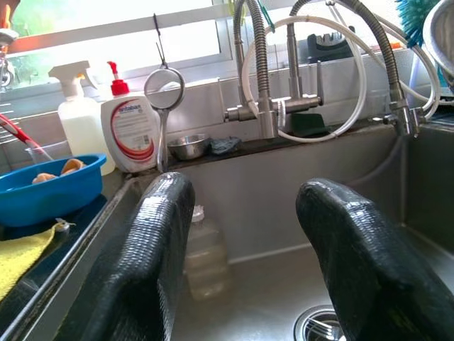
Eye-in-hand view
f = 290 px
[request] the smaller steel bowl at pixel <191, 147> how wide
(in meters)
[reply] ~0.074 meters
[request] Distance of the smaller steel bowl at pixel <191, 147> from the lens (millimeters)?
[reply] ~511 millimeters
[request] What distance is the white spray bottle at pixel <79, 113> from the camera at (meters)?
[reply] ~0.487 meters
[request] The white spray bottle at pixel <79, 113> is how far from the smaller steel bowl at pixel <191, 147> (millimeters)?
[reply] ~199 millimeters
